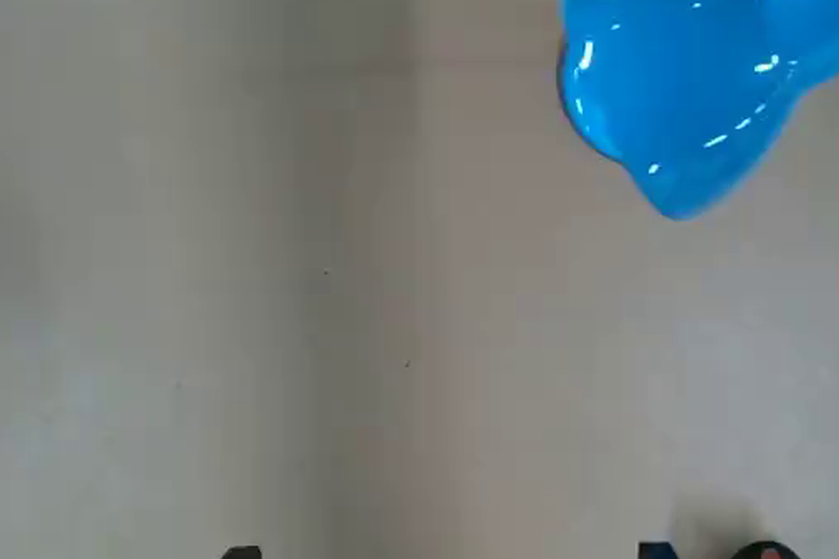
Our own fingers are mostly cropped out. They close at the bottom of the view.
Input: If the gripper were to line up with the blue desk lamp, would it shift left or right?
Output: right
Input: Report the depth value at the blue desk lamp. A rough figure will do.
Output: around 22 centimeters
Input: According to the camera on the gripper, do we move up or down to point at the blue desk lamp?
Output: up
